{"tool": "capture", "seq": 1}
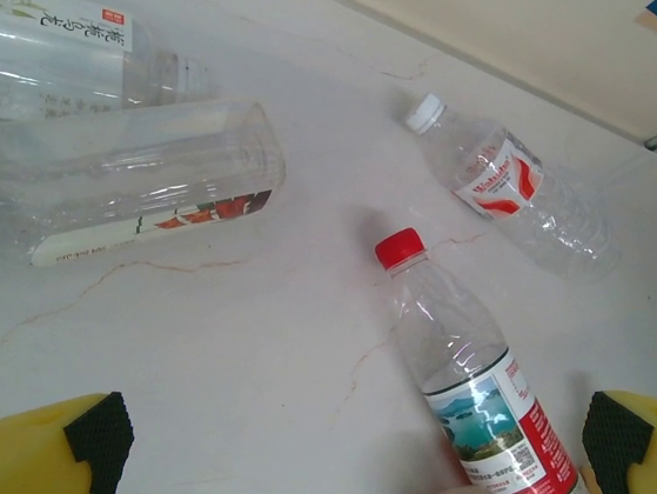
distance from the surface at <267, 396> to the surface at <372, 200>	17 cm
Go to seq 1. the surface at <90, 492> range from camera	9 cm
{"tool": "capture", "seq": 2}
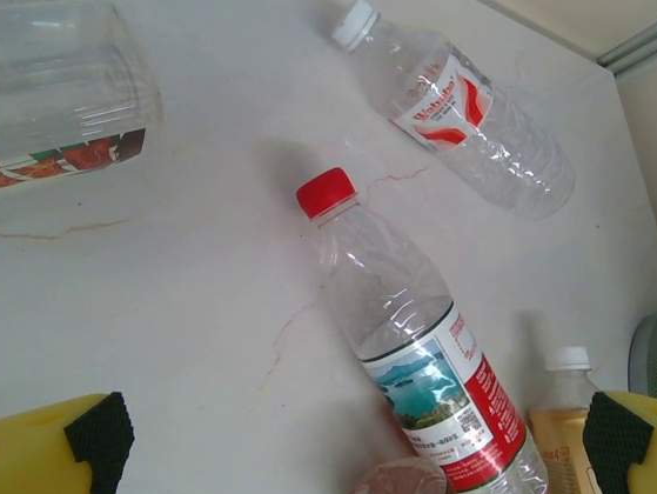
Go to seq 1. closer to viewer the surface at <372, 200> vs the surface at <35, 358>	the surface at <35, 358>
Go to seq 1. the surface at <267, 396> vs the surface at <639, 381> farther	the surface at <639, 381>
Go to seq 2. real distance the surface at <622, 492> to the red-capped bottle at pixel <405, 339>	16 cm
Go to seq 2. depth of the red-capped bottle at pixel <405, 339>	24 cm
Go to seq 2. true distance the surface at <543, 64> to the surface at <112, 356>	54 cm
